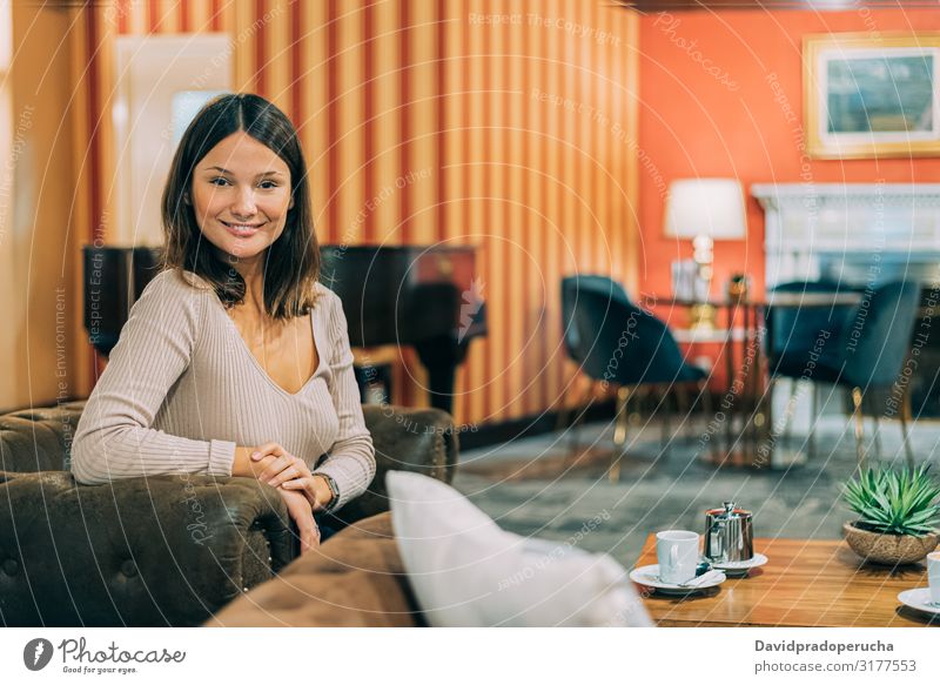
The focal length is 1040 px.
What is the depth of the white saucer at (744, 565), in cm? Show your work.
Endpoints: (714, 568), (765, 555)
Actual size ~ 7.1 cm
Size in pixels = sqrt((765 - 714)**2 + (568 - 555)**2) = 53 px
Distance from the camera = focal length * actual size / size in pixels = 1040 * 7.1 / 53 = 139.3 cm
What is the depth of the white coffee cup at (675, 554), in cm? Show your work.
Endpoints: (677, 530), (677, 585)
Actual size ~ 6.9 cm
Size in pixels = 585 - 530 = 55 px
Distance from the camera = focal length * actual size / size in pixels = 1040 * 6.9 / 55 = 130.5 cm
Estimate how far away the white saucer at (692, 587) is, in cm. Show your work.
Endpoints: (630, 573), (725, 581)
Actual size ~ 12.0 cm
Size in pixels = sqrt((725 - 630)**2 + (581 - 573)**2) = 95 px
Distance from the camera = focal length * actual size / size in pixels = 1040 * 12.0 / 95 = 131.4 cm
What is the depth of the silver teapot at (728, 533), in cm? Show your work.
Endpoints: (728, 501), (728, 565)
Actual size ~ 8.6 cm
Size in pixels = 565 - 501 = 64 px
Distance from the camera = focal length * actual size / size in pixels = 1040 * 8.6 / 64 = 139.8 cm
